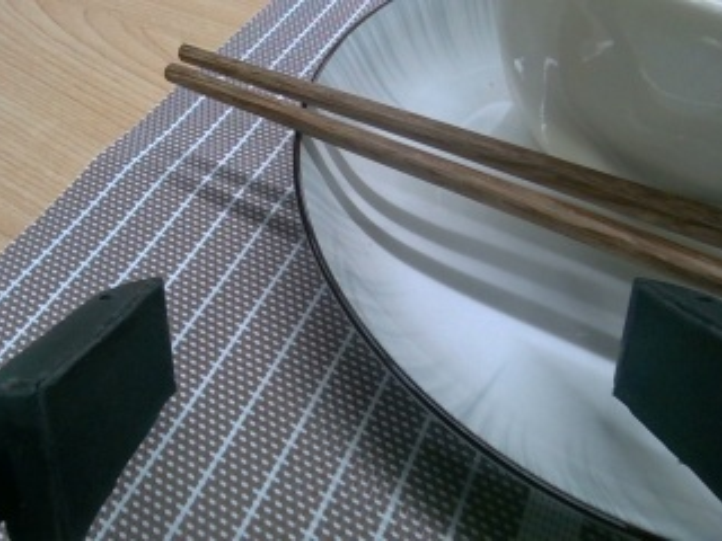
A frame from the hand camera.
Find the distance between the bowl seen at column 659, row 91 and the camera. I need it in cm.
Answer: Roughly 8.5 cm.
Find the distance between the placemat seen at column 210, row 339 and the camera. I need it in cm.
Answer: Roughly 12.3 cm.
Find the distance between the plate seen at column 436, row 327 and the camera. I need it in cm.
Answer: Roughly 11.4 cm.
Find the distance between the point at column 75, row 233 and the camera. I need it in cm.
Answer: Roughly 14.1 cm.
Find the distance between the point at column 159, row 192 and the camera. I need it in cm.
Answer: Roughly 15.0 cm.
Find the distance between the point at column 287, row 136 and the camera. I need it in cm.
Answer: Roughly 16.2 cm.
